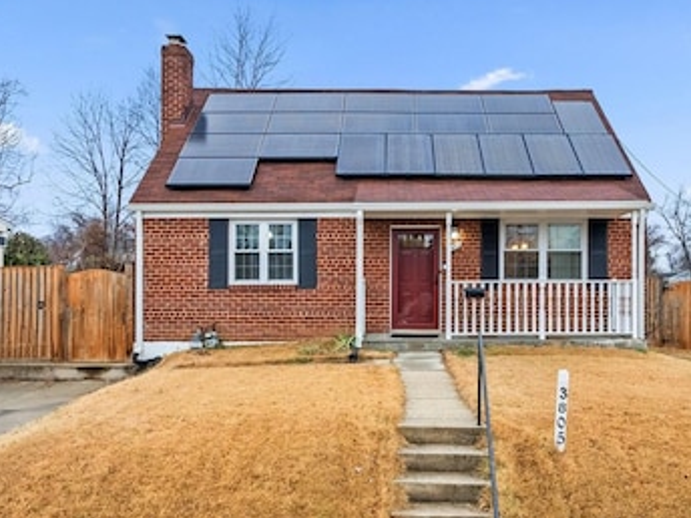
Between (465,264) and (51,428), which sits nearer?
(51,428)

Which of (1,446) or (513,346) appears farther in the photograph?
(513,346)

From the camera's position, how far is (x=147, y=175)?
11870 mm

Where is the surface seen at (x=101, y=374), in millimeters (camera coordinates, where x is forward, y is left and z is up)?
(11185, 4483, -2139)

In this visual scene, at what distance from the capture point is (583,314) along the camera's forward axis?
10.9 meters

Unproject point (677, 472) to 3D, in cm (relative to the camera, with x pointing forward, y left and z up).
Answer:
(488, -282, -181)

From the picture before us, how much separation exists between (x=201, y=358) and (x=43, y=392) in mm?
2632

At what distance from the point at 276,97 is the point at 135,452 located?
10.9 meters

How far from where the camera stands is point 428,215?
1136 centimetres

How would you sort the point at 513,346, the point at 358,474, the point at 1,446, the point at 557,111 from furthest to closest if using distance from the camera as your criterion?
the point at 557,111 → the point at 513,346 → the point at 1,446 → the point at 358,474

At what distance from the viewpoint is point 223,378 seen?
27.1 ft

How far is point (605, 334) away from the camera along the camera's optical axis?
10.9 metres

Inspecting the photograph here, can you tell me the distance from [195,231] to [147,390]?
425 cm

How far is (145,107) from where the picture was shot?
27568mm

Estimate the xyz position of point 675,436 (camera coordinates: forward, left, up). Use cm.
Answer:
(544, -312, -168)

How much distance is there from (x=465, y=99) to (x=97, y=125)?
19.3 metres

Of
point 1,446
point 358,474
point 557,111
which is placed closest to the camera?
point 358,474

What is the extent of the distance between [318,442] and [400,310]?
636cm

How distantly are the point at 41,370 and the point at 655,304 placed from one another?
12188mm

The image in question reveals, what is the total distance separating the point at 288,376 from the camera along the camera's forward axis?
319 inches

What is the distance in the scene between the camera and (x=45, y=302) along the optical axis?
11.4 metres

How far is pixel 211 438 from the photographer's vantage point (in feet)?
18.2
